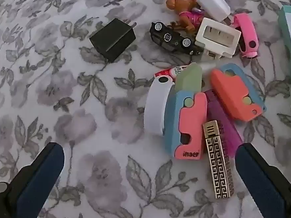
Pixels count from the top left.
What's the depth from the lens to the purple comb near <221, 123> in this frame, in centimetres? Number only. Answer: 20.1
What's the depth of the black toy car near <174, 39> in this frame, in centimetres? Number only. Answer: 23.9
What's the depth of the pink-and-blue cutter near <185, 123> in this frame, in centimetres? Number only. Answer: 19.6
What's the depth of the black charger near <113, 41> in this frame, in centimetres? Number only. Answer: 26.2
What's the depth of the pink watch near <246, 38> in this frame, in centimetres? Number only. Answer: 20.2
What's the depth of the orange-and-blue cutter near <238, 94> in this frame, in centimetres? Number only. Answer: 20.2
